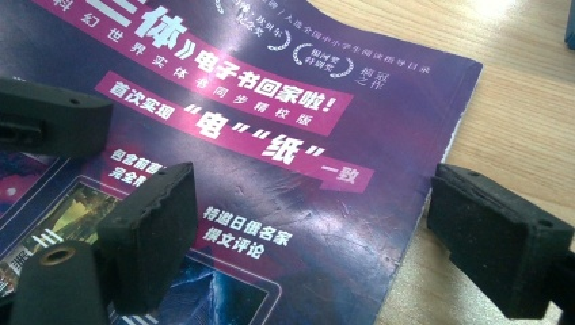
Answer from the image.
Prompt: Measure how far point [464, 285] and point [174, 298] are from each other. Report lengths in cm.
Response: Approximately 8.9 centimetres.

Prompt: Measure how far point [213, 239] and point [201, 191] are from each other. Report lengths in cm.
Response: Approximately 1.9 centimetres.

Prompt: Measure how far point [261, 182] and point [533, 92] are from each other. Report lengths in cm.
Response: Approximately 12.1 centimetres.

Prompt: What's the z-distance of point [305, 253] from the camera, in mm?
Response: Approximately 92 millimetres.

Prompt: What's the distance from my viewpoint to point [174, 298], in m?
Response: Approximately 0.089 metres.

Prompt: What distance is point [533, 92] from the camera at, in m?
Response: Approximately 0.124 metres.

